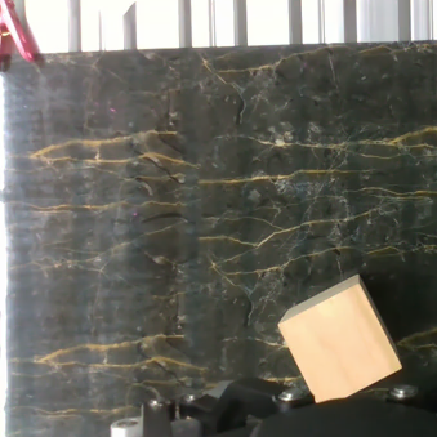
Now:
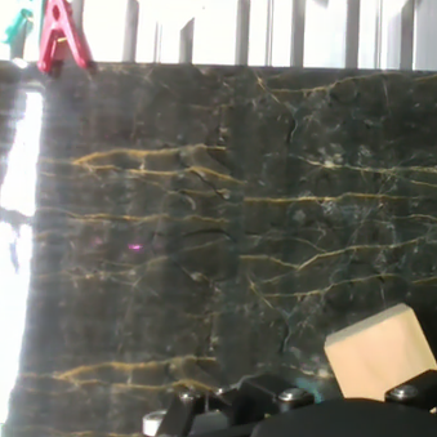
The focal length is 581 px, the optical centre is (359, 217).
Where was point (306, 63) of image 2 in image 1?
[250, 42]
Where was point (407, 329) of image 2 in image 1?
[357, 303]
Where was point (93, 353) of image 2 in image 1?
[69, 337]
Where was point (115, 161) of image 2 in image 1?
[71, 153]
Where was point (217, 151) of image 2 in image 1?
[168, 136]
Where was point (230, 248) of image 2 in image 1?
[189, 230]
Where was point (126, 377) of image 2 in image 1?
[102, 357]
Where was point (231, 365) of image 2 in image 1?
[199, 341]
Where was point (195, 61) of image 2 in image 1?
[140, 46]
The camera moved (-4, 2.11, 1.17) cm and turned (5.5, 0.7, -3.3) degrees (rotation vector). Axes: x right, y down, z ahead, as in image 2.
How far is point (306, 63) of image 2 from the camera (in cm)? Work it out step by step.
Match in image 1: (250, 42)
Lens distortion: small
Corrected for the turn = (250, 42) rotated by (-5.5, -0.7, 3.3) degrees = (254, 95)
Parallax in x = 254 - 306 = -52 px
Pixels from centre = 254 - 359 = -105 px
Depth = (focal length * move right - pixels from centre * move ahead) / parallax = (581 * (-4) - (-105) * 1.17) / (-52) = (-2324 - (-122.85)) / (-52) = -2201.15 / (-52) = 42.3 cm
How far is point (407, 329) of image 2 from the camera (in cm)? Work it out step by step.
Match in image 1: (357, 303)
Lens distortion: small
Corrected for the turn = (357, 303) rotated by (-5.5, -0.7, 3.3) degrees = (343, 361)
Parallax in x = 343 - 407 = -64 px
Pixels from centre = 343 - 359 = -16 px
Depth = (focal length * move right - pixels from centre * move ahead) / parallax = (581 * (-4) - (-16) * 1.17) / (-64) = (-2324 - (-18.72)) / (-64) = -2305.28 / (-64) = 36.0 cm
